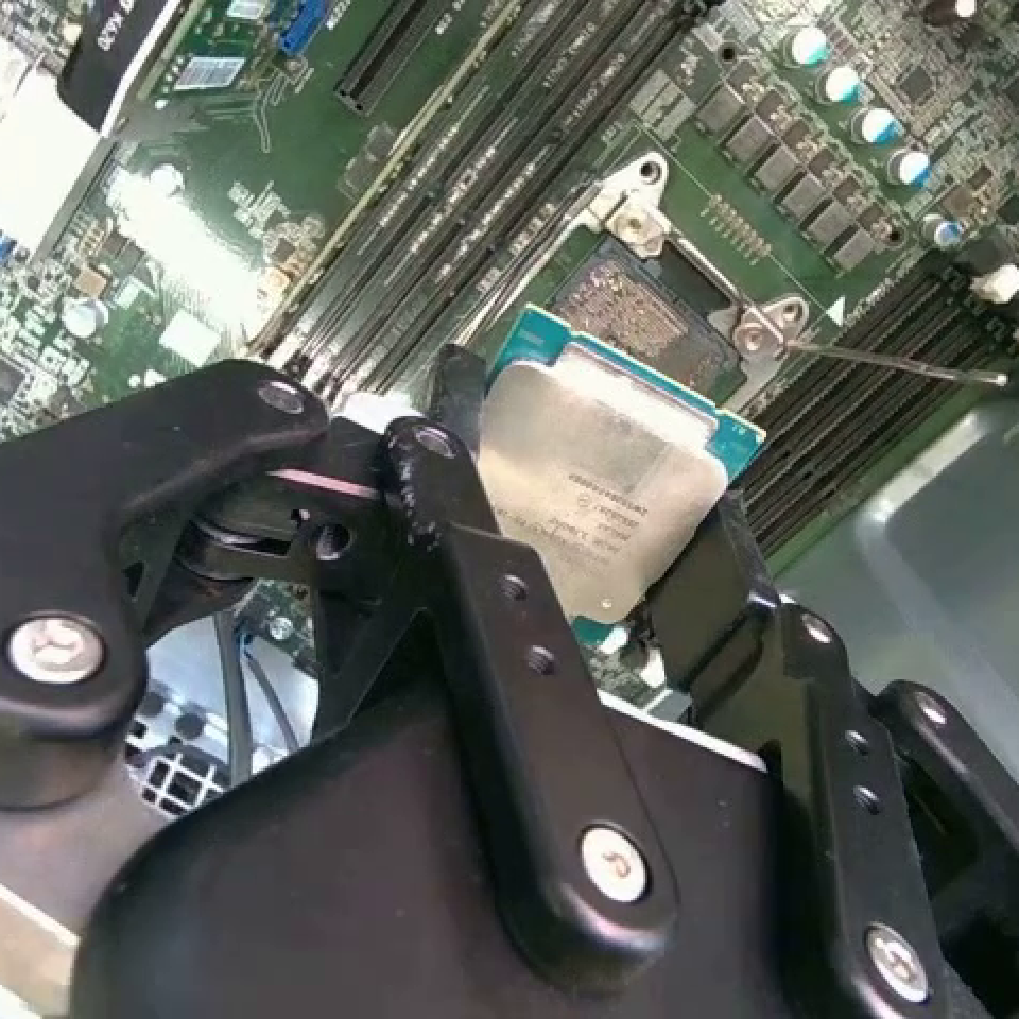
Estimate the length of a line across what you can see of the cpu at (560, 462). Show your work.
Real size ≈ 4.1 cm
Endpoints: (483, 418), (692, 537)
Apparent size = √((692 - 483)² + (537 - 418)²) = 241 px
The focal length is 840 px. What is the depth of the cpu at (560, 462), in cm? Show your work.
Depth = focal length · real size / apparent size = 840 · 4.1 / 241 = 14.3 cm
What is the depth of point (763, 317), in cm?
23.3
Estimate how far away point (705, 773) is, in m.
0.087
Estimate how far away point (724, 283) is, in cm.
22.5
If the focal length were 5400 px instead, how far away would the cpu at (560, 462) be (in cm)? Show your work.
Depth = focal length · real size / apparent size = 5400 · 4.1 / 241 = 91.9 cm
